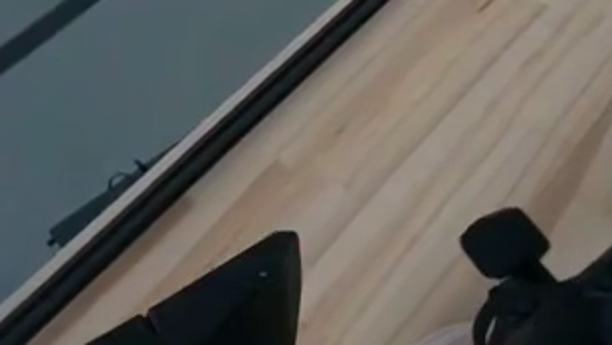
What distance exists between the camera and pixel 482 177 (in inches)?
22.88

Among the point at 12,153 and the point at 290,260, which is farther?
the point at 12,153

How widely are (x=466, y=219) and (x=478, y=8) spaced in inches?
9.84

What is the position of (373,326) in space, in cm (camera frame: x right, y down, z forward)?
(5.6, 12.5, 52.5)

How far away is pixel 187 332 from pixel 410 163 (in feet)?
1.747

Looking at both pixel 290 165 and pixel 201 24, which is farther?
pixel 201 24

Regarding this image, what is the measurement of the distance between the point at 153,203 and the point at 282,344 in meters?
0.500

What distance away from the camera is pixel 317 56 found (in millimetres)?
645

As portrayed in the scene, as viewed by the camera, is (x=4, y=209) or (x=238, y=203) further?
(x=4, y=209)

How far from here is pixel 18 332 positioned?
0.539m

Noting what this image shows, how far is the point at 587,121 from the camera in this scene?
1.974ft

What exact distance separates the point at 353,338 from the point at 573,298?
0.710ft

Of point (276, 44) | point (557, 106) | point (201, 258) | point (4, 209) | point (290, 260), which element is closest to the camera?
point (290, 260)

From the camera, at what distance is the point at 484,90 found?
2.054 ft

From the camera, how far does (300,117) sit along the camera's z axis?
623 millimetres

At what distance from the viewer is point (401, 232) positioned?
56.1 cm

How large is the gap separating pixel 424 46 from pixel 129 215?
327mm

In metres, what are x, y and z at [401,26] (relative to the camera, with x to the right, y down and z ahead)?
(0.101, -0.154, 0.668)

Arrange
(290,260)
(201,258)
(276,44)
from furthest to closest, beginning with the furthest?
(276,44)
(201,258)
(290,260)

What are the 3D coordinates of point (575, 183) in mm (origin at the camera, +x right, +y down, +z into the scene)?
(253, 10, 571)

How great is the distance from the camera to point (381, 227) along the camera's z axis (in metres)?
0.565

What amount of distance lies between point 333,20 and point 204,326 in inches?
24.02

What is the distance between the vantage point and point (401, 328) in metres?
0.522
